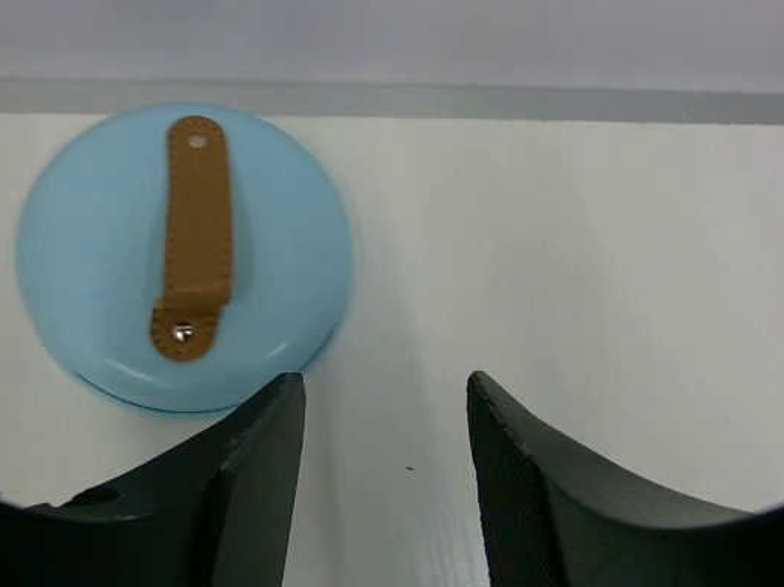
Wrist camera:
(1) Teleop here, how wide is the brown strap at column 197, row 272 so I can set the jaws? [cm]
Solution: around 2.0 cm
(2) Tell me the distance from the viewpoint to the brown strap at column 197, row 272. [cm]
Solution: around 17.3 cm
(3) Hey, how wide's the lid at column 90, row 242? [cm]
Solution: around 10.5 cm
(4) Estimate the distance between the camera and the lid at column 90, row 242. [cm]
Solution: around 18.0 cm
